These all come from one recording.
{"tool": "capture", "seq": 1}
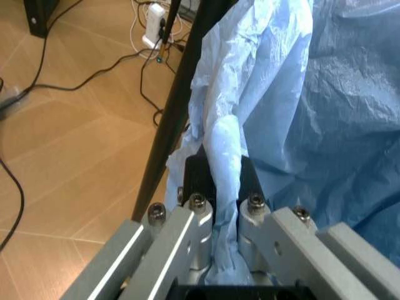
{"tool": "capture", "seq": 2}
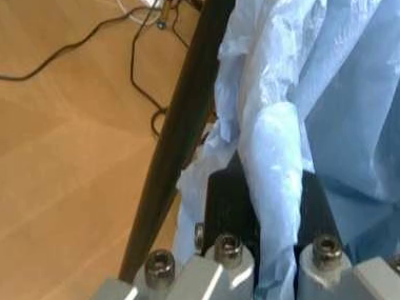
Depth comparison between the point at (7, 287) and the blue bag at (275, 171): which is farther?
the point at (7, 287)
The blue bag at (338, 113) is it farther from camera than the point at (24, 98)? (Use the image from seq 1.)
no
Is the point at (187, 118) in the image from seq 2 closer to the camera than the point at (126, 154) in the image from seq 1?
yes
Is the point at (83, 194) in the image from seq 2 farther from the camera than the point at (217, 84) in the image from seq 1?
yes
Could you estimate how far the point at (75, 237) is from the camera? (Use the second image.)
78.7 cm
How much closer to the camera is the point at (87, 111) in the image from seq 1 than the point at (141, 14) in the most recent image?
37.9 cm
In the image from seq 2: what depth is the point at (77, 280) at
74.7 cm
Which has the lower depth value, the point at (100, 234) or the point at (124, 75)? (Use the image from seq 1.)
the point at (100, 234)
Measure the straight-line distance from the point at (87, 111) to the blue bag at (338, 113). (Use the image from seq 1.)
87.7 cm
